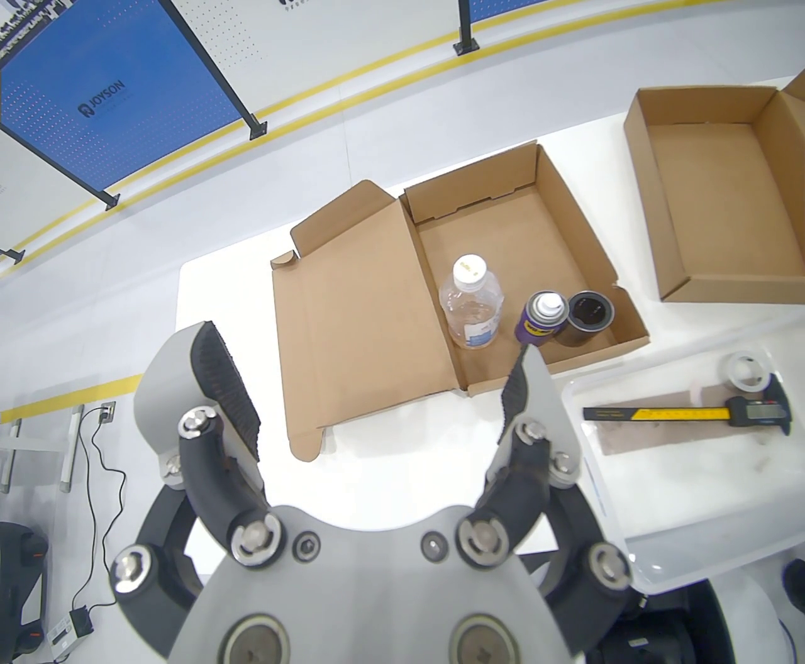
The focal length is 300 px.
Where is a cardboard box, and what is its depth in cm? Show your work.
Pixel: (361, 326)
Edge pixels: (278, 340), (594, 233)
Span in the image = sqrt((594 - 278)^2 + (340 - 233)^2) = 334 px
Real span: about 49.0 cm
Distance from the camera = focal length * real span / span in the image = 300 * 49.0 / 334 = 44.0 cm
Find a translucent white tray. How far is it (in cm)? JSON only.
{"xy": [694, 508], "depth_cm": 31.1}
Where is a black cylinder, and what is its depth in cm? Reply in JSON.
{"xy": [591, 314], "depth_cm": 35.5}
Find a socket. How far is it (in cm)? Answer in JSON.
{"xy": [107, 414], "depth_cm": 163.0}
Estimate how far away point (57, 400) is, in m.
1.810
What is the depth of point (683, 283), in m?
0.333
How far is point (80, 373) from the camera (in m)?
1.828
